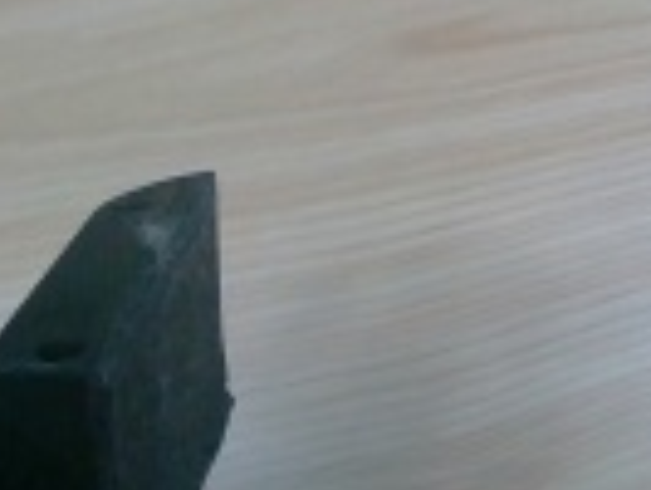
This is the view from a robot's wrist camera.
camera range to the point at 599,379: 17.1 centimetres.
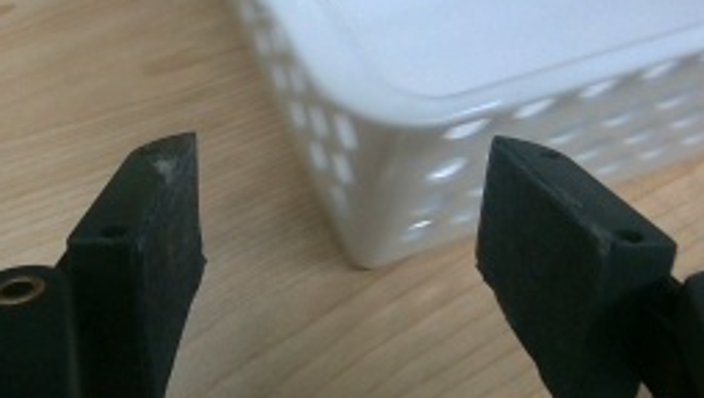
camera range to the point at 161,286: 8.2 centimetres.
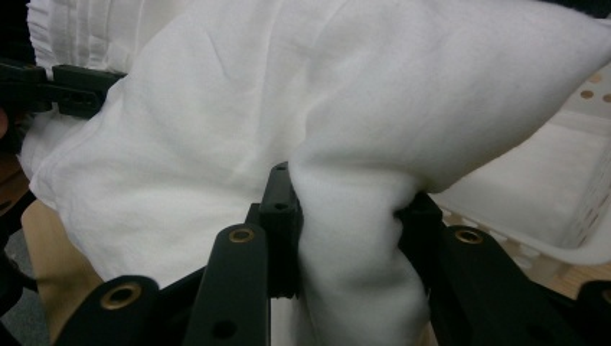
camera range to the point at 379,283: 6.9 centimetres.
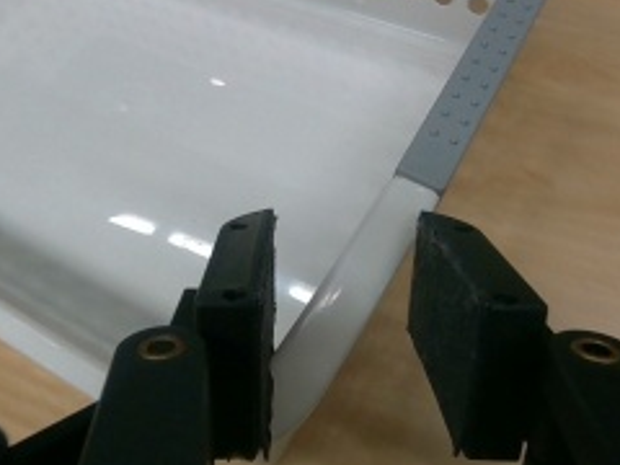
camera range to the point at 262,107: 23.8 centimetres.
